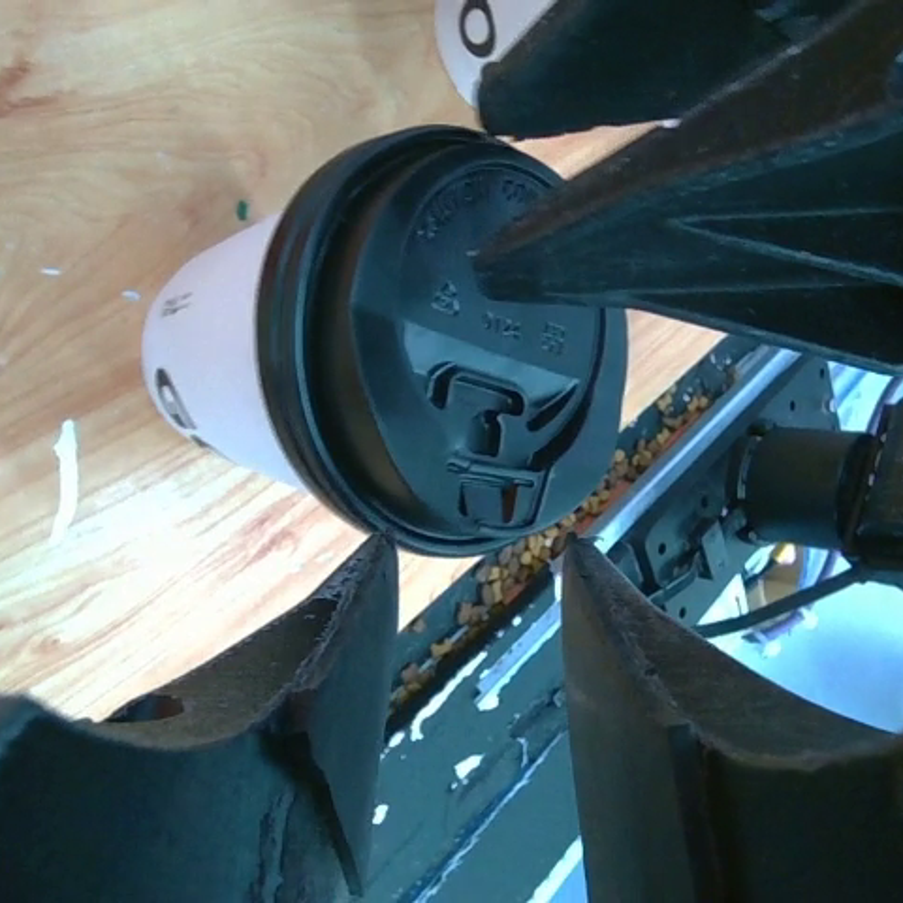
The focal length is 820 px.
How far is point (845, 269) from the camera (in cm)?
12.3
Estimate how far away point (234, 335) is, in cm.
16.0
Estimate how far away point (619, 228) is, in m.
0.128
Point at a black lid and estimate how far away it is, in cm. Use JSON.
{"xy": [441, 390], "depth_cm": 15.2}
